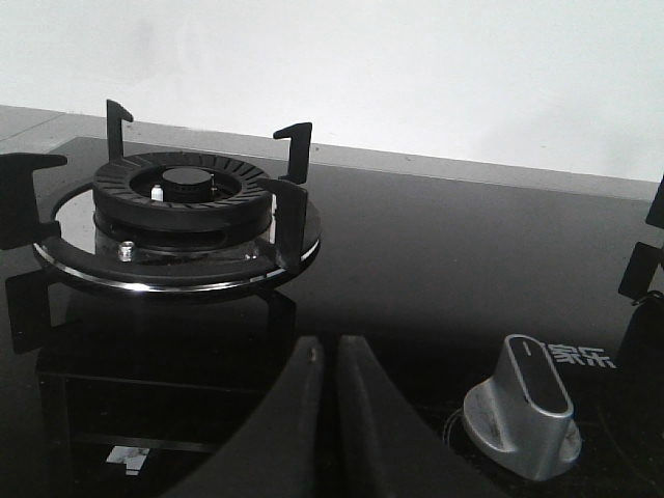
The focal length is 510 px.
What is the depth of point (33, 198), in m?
0.279
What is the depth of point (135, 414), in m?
0.191
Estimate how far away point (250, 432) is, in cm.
7.1
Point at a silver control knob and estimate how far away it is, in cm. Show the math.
Location: (524, 410)
Edges: (496, 463), (558, 374)
Size in the image = sqrt((558 - 496)**2 + (463 - 374)**2) = 108 px
True size ~ 4.0 cm
Depth = focal length * true size / size in the image = 510 * 4.0 / 108 = 18.9 cm
